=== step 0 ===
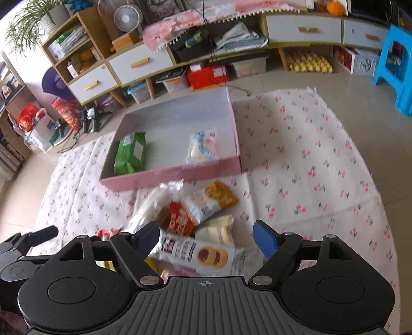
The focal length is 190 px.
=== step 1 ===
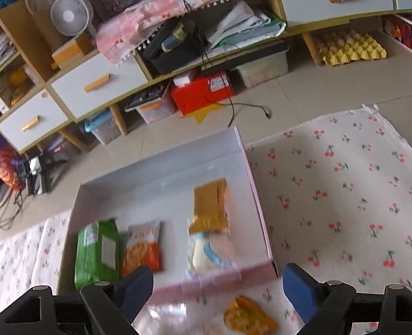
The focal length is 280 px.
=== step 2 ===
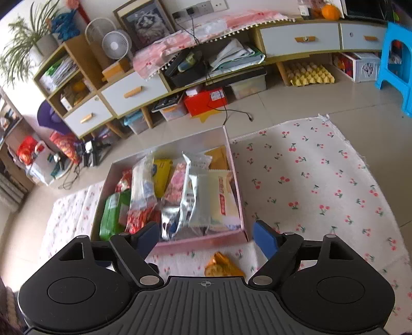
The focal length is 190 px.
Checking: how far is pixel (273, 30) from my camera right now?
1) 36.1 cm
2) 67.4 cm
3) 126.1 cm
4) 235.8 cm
2
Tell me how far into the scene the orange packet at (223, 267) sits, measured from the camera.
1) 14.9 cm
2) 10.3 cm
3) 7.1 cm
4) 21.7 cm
4
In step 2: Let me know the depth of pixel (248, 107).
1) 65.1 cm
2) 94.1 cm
2
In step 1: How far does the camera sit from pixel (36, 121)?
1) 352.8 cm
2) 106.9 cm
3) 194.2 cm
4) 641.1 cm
2
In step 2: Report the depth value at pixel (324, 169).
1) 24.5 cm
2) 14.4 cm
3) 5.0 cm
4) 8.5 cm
1
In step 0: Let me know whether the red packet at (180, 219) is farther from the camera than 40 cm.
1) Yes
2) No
2
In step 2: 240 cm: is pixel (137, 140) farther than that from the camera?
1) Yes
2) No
2
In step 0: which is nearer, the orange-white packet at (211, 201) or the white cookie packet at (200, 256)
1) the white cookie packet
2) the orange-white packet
1
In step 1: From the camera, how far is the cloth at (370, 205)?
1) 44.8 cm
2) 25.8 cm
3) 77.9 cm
2
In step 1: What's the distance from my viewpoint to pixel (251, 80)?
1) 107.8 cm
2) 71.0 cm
1
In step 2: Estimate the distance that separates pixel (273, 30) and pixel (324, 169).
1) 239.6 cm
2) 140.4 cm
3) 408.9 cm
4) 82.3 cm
4
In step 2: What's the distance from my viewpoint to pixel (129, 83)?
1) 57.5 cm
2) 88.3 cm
2
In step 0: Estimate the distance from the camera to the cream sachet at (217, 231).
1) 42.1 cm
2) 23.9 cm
2
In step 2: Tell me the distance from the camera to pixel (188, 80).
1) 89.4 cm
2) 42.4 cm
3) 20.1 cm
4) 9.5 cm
1
